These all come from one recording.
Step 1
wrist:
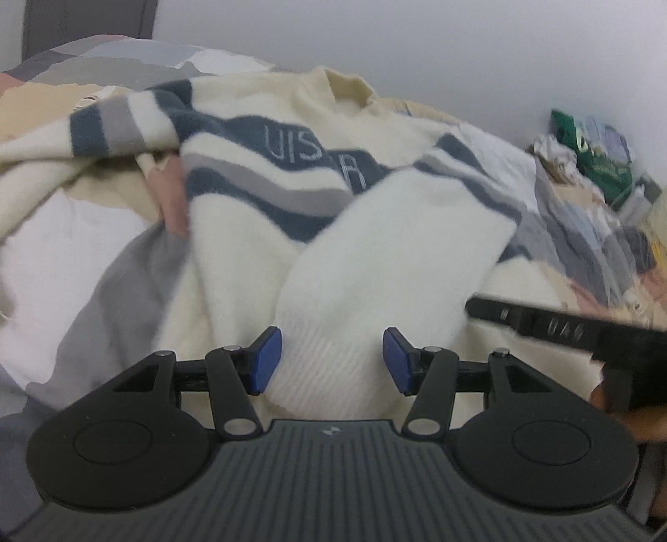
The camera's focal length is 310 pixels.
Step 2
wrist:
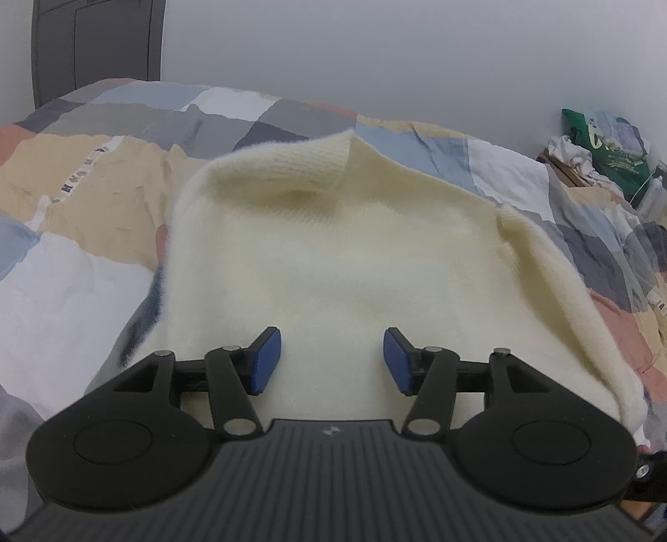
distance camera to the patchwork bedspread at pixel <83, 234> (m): 0.259
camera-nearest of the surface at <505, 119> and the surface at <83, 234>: surface at <83, 234>
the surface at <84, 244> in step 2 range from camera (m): 0.250
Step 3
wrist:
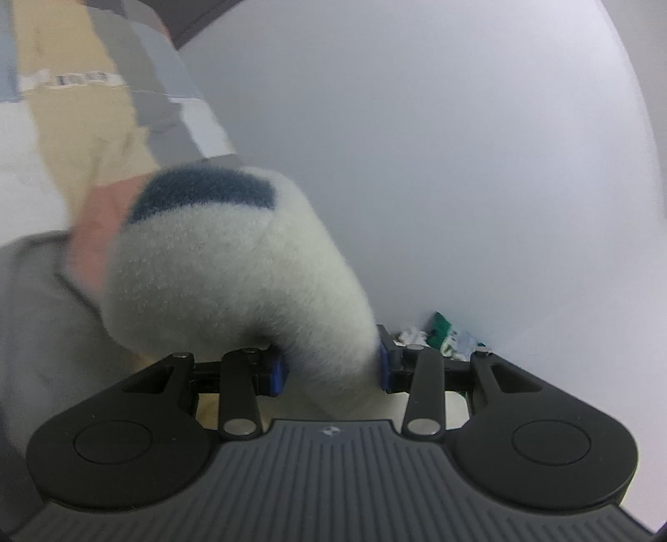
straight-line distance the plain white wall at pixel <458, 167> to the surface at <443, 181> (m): 0.089
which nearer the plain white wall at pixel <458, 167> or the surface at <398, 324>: plain white wall at pixel <458, 167>
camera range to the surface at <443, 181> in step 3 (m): 1.159
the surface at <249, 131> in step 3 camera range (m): 1.114
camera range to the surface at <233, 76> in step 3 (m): 1.035
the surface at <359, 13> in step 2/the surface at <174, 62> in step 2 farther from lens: surface at <174, 62> in step 2
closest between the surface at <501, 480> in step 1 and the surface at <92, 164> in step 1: surface at <501, 480> in step 1
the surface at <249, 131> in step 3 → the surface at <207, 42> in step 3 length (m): 0.455
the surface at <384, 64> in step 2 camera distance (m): 0.902
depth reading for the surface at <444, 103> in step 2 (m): 0.968
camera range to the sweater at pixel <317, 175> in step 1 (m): 0.283
